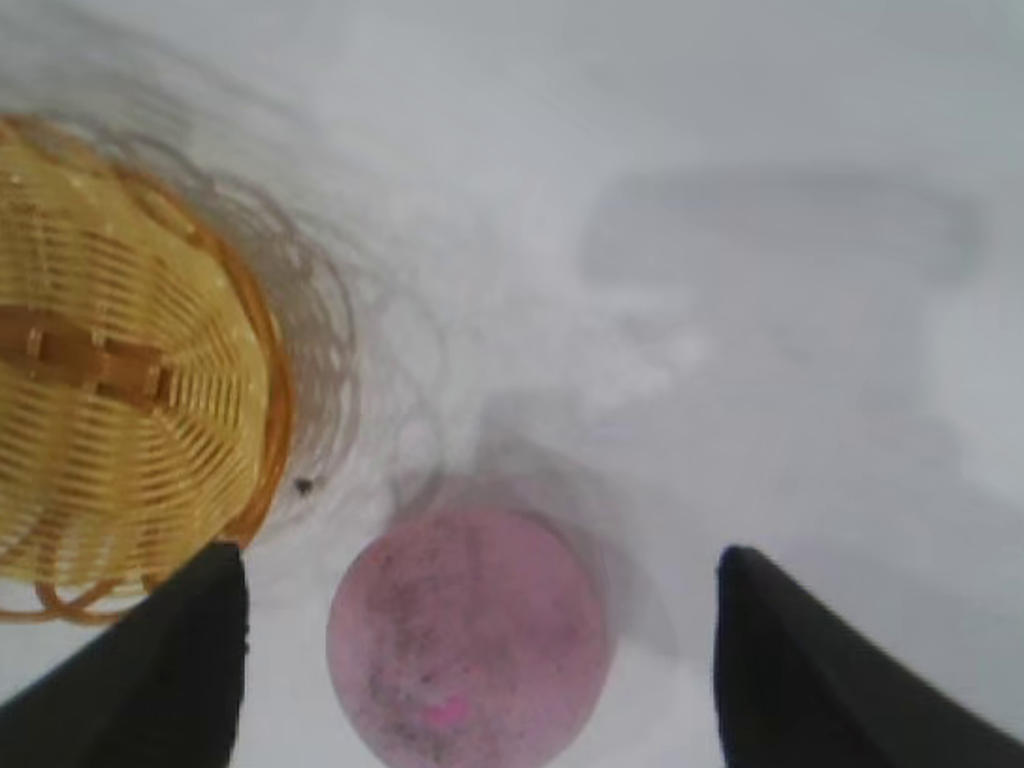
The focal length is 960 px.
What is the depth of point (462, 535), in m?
0.21
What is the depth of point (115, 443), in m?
0.26
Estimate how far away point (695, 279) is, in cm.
22.5
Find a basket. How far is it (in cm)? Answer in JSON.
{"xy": [85, 383], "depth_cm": 26.0}
